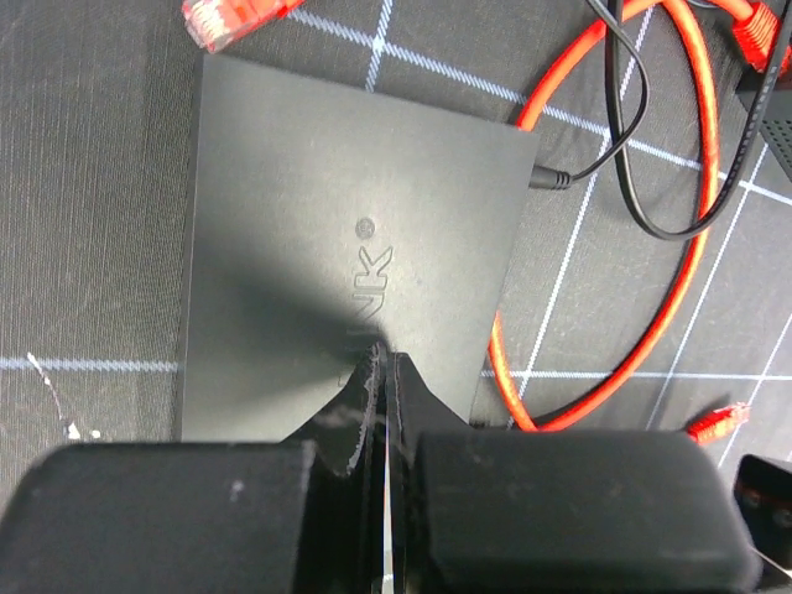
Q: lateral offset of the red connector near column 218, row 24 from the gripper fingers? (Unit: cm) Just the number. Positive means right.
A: -4.0
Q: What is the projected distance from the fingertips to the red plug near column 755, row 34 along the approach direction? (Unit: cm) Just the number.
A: 12.1
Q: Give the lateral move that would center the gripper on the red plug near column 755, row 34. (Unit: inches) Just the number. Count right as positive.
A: 5.8
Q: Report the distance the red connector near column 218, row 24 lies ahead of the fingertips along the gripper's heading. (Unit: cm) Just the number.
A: 4.5
